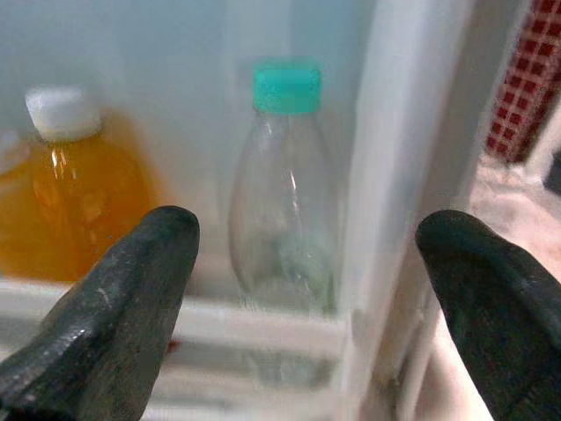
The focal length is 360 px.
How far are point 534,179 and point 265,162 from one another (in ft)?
3.733

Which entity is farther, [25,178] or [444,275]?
[25,178]

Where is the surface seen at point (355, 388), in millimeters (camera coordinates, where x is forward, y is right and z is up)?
(171, 36, -87)

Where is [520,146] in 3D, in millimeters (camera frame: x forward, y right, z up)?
(1056, 723, 192)

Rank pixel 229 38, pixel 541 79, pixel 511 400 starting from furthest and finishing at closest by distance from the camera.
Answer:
pixel 541 79 > pixel 229 38 > pixel 511 400

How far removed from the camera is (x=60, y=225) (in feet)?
0.569

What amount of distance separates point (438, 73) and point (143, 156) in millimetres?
155

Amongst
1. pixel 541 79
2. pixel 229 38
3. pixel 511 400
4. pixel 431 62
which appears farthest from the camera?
pixel 541 79

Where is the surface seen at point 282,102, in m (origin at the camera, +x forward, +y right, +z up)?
(0.137, 0.000, 0.042)

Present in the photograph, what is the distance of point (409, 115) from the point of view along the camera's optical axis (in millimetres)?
108

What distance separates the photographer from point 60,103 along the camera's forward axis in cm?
15.0

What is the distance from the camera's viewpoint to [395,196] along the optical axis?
0.120 metres

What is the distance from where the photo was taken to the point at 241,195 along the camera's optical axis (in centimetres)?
19.0

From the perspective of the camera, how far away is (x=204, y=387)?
20.8 centimetres

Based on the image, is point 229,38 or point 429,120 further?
point 229,38

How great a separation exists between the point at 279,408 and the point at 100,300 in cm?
17.6

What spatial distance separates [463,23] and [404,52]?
0.074 ft

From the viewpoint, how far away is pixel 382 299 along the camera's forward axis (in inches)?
5.46

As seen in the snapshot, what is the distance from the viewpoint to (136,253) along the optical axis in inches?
2.70

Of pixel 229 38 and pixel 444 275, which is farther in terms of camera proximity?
pixel 229 38

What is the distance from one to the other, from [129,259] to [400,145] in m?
0.088

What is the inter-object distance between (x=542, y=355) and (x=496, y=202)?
1.043m

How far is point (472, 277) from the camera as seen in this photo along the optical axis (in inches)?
3.09
